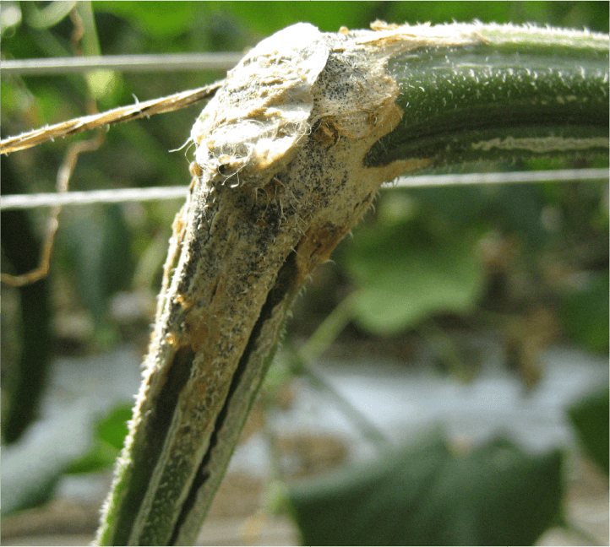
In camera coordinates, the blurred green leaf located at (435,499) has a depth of 36.2 centimetres.
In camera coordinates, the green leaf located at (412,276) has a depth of 49.0 centimetres.
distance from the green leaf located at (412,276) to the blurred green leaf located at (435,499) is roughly 16.1 centimetres
